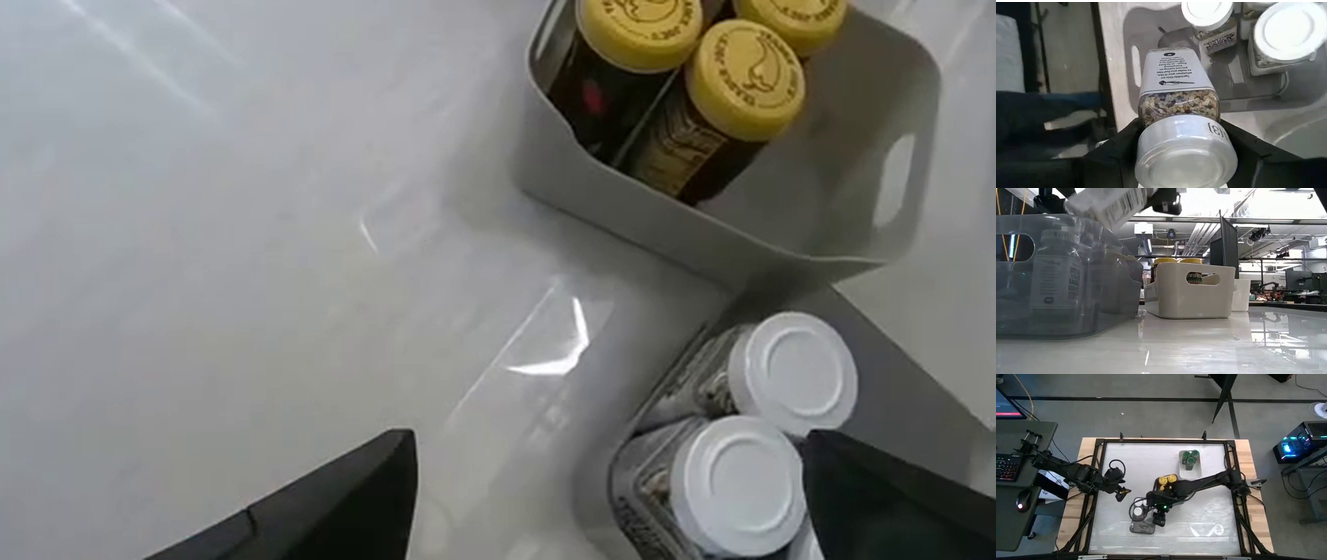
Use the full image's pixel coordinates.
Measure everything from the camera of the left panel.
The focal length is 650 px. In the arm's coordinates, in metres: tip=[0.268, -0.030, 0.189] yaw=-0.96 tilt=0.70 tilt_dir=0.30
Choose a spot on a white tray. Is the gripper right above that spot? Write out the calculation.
White tray: pixel (754, 212)
Where the gripper would land: (474, 521)
Offset right in the image: about 0.153 m
Offset up in the image: about 0.174 m
Image right, in the arm's axes = (cos(yaw), sin(yaw)) = (cos(-0.96), sin(-0.96)) = (0.574, -0.819)
Image up, in the arm's axes = (-sin(yaw), cos(yaw)) = (0.819, 0.574)
Move = offset right * image right + offset up * image up = 0.153 * (0.574, -0.819) + 0.174 * (0.819, 0.574) = (0.230, -0.025) m
Target = tip + move = (0.268, -0.030) + (0.230, -0.025) = (0.498, -0.055) m
Distance to move = sqrt(0.230^2 + (-0.025)^2) = 0.231 m
Lined up (within 0.02 m)? 0.231 >= 0.02, so no
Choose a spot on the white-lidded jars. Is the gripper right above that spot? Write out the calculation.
White-lidded jars: pixel (744, 482)
Where the gripper would land: (474, 521)
Offset right in the image: about 0.073 m
Offset up in the image: about 0.007 m
Image right, in the arm's axes = (cos(yaw), sin(yaw)) = (cos(-0.96), sin(-0.96)) = (0.574, -0.819)
Image up, in the arm's axes = (-sin(yaw), cos(yaw)) = (0.819, 0.574)
Move = offset right * image right + offset up * image up = 0.073 * (0.574, -0.819) + 0.007 * (0.819, 0.574) = (0.048, -0.056) m
Target = tip + move = (0.268, -0.030) + (0.048, -0.056) = (0.316, -0.086) m
Distance to move = sqrt(0.048^2 + (-0.056)^2) = 0.074 m
Lined up (within 0.02 m)? 0.074 >= 0.02, so no
